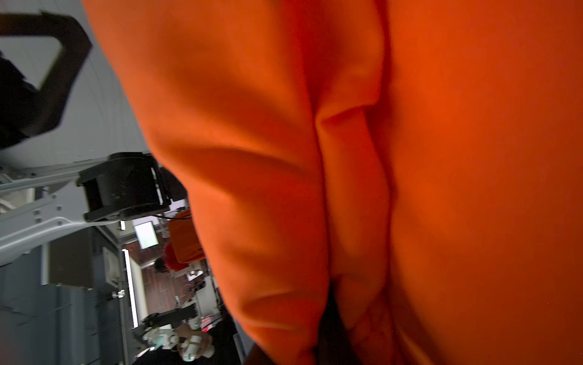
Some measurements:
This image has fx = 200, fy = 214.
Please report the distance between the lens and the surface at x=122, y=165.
10.3 inches
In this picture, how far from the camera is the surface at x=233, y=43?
1.8 inches
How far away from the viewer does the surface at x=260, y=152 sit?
2.1 inches
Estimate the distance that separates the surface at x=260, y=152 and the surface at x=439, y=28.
1.9 inches
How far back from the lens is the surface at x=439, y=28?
1.7 inches
